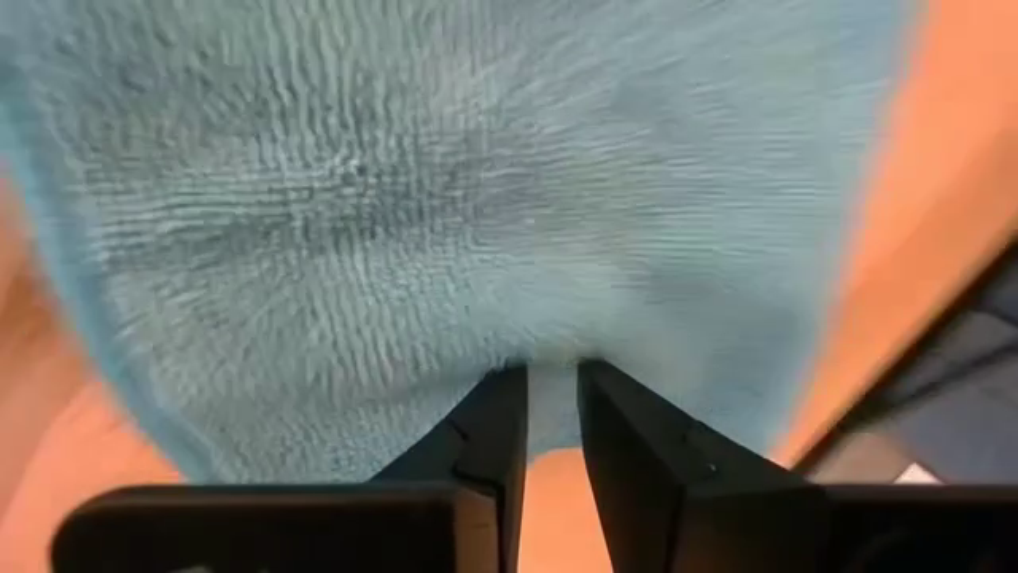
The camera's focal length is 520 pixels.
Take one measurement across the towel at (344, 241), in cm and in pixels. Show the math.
Actual size ≈ 16.9 cm
Endpoints: (38, 241), (842, 241)
Size in pixels = 842 − 38 = 804 px
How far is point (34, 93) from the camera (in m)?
0.06
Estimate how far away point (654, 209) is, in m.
0.11
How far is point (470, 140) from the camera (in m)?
0.09
